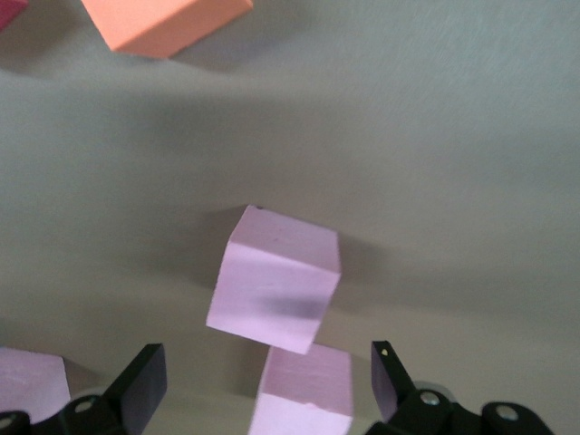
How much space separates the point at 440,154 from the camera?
0.216 m

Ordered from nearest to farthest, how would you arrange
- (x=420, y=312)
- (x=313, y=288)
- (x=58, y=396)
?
(x=313, y=288) < (x=420, y=312) < (x=58, y=396)

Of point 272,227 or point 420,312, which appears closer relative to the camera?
point 272,227

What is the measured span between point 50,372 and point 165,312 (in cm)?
12.4

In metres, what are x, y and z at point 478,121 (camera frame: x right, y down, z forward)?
(0.111, -0.058, 0.206)

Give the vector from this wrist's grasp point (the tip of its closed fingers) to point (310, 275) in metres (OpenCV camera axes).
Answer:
(0.021, -0.030, 0.025)

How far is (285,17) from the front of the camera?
197 millimetres

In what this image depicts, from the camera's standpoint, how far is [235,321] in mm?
204

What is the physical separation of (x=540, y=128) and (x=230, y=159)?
0.620 ft

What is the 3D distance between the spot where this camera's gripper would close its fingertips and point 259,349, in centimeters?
13.1

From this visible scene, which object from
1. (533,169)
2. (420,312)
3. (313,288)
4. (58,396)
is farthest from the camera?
(58,396)

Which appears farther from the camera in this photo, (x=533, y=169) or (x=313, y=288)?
(x=533, y=169)

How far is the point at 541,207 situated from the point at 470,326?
0.099 m

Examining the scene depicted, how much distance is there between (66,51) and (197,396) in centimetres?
28.7

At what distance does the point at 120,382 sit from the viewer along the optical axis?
0.116 metres

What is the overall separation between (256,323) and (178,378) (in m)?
0.153

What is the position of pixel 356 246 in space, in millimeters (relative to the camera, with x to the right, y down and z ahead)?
(45, 19, 244)

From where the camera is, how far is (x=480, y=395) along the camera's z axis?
0.281m

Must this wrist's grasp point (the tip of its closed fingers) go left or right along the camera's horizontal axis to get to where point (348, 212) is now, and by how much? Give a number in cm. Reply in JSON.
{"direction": "right", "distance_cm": 4.9}

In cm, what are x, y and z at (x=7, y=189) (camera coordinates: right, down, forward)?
(-20.9, -2.1, 25.5)

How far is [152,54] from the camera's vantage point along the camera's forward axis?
0.626 feet

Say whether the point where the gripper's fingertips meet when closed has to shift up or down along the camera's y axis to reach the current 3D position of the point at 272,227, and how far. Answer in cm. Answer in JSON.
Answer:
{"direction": "up", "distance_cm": 5.5}

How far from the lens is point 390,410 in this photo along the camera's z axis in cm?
12.0

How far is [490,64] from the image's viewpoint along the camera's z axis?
0.195 m

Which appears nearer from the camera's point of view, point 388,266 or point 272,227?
point 272,227

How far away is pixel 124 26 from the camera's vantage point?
154 millimetres
